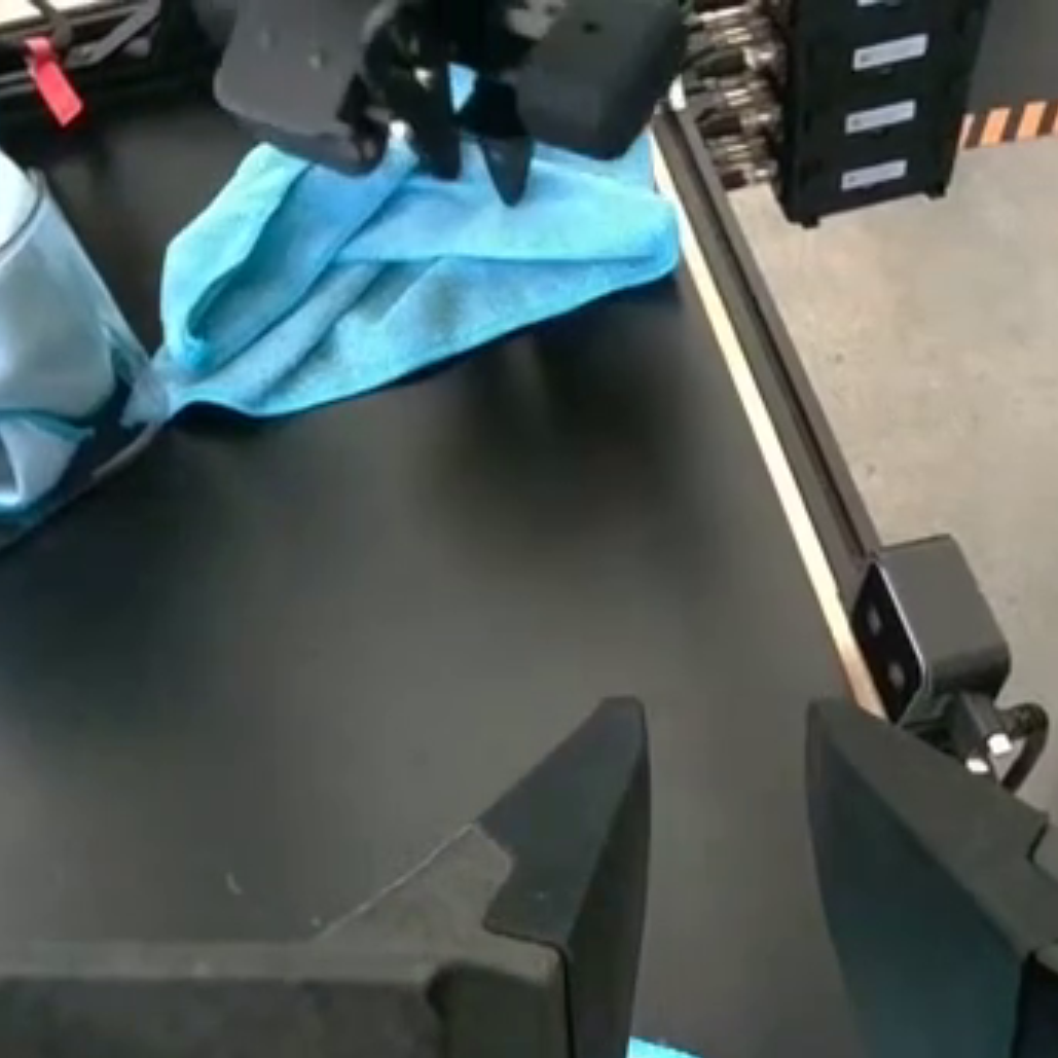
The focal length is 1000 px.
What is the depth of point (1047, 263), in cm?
151.1
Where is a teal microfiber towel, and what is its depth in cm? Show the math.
Pixel: (343, 279)
Edges: (161, 287), (672, 264)
Size in the image = √((672 − 161)² + (287 − 264)²) = 512 px
True size ≈ 20.6 cm
Distance from the camera = focal length × true size / size in the image = 1000 × 20.6 / 512 = 40.2 cm
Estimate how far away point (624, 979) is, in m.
0.08
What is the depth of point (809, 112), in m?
0.62
